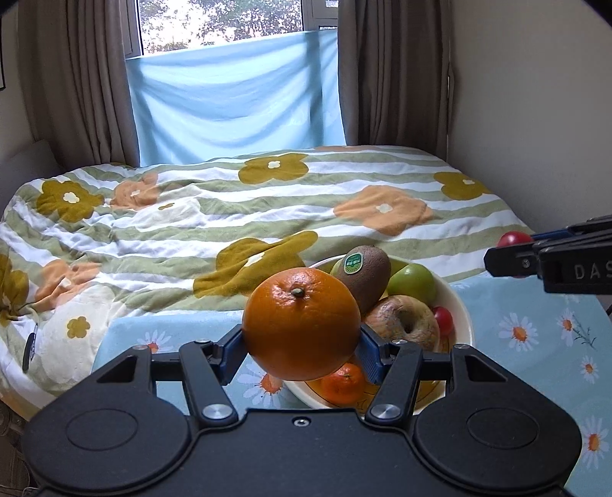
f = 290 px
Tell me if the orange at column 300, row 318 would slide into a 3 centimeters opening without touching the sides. No.
